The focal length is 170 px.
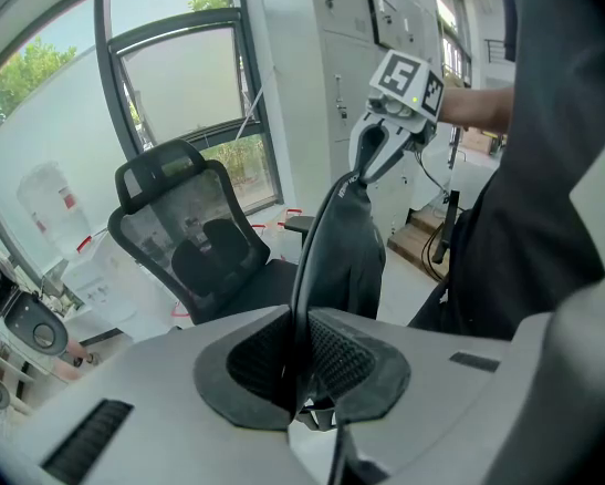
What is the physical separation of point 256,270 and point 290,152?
73.4 centimetres

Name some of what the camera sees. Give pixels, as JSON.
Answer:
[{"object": "bag", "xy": [345, 247]}]

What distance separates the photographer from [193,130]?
3.173 feet

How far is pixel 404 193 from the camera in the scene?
3.748 feet

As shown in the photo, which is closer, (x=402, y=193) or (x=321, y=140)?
(x=321, y=140)

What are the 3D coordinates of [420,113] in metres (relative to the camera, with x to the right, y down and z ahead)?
(0.155, -0.160, 0.152)

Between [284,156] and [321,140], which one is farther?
[284,156]

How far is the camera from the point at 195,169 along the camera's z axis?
55.3 cm

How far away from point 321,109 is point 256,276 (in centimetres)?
79.9

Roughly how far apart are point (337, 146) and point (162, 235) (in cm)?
79.0

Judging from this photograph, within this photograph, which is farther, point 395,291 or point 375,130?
point 395,291

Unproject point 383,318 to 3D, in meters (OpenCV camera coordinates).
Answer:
(0.534, 0.506, 1.015)

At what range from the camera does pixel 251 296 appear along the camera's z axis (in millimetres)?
711

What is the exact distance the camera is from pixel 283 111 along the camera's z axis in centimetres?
77.8

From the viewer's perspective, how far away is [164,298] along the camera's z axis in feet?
2.780

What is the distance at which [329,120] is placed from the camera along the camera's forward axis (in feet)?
1.815

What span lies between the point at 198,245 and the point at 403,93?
2.408 feet

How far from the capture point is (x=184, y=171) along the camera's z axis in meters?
0.520
